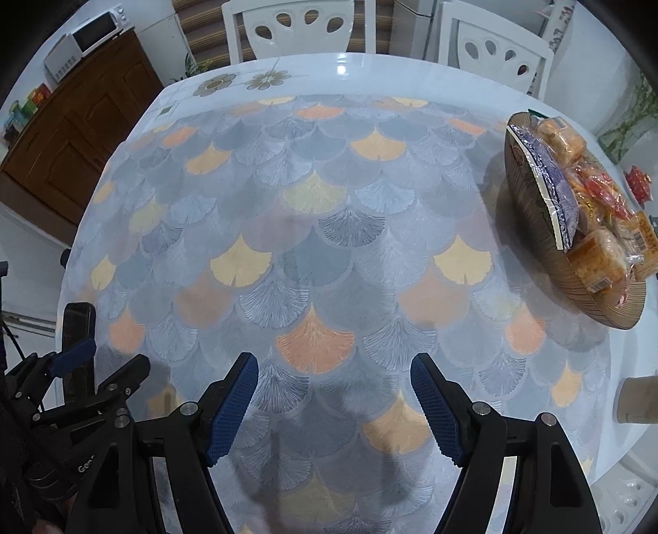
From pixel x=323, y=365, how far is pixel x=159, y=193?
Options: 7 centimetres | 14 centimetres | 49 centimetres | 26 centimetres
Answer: 26 centimetres
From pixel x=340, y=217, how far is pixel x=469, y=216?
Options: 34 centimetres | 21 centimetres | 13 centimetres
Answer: 13 centimetres
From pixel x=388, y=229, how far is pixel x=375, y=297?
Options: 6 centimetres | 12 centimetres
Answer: 6 centimetres
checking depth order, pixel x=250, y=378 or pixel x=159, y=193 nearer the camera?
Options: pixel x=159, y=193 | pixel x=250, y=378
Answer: pixel x=250, y=378
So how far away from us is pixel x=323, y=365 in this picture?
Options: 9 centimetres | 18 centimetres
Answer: 18 centimetres
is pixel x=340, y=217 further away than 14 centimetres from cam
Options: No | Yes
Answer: Yes
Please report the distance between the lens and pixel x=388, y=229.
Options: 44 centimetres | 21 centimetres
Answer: 21 centimetres
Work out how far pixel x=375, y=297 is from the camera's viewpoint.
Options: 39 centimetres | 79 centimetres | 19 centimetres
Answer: 19 centimetres
